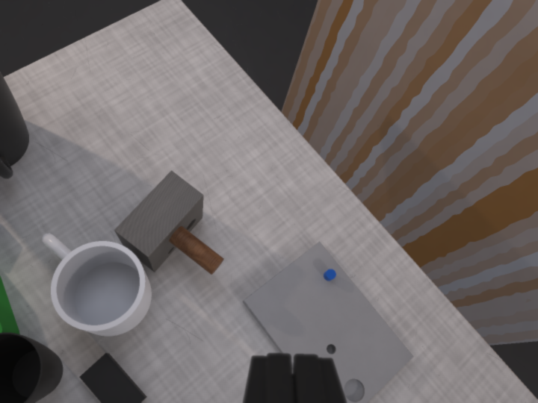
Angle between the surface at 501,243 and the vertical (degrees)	0°
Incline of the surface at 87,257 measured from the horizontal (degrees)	90°
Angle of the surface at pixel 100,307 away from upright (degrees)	90°
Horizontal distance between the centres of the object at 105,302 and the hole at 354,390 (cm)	24.2 centimeters
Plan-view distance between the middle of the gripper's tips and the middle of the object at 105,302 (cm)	12.9 centimeters
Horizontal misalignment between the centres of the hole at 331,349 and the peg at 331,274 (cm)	7.0 centimeters
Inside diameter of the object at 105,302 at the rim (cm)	6.4 centimeters
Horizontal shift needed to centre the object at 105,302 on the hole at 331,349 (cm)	21.2 centimeters
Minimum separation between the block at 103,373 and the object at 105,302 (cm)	1.5 centimeters
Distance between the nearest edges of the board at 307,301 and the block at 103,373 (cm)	11.8 centimeters
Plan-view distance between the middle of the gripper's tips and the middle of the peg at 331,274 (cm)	13.2 centimeters
